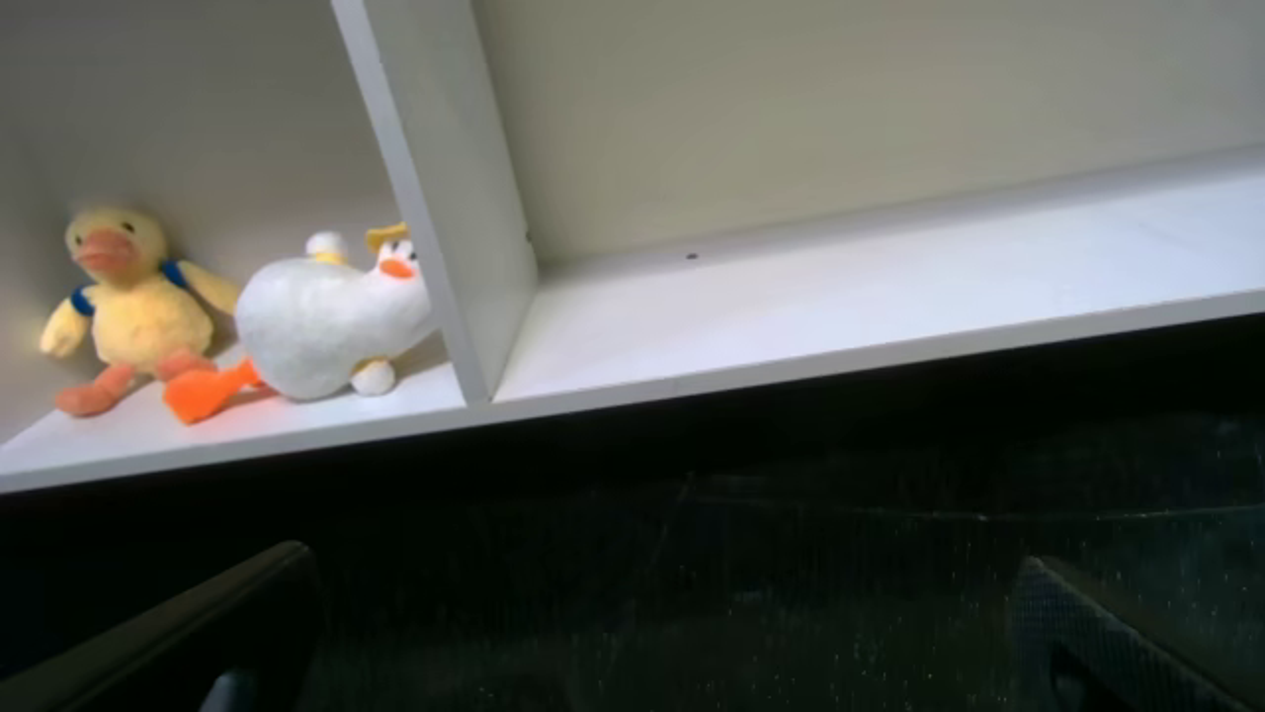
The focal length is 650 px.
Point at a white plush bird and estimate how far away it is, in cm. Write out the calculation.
Pixel: (338, 325)
Opposite edges: (284, 259), (304, 398)
Apparent size = √((304 − 284)² + (398 − 259)²) = 140 px
Real size ≈ 7.5 cm
Distance from the camera = focal length × real size / apparent size = 650 × 7.5 / 140 = 34.8 cm
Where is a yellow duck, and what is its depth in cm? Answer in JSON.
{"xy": [129, 297], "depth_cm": 41.3}
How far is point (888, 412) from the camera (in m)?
0.40
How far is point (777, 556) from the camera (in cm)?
31.8
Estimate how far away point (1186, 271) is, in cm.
31.0
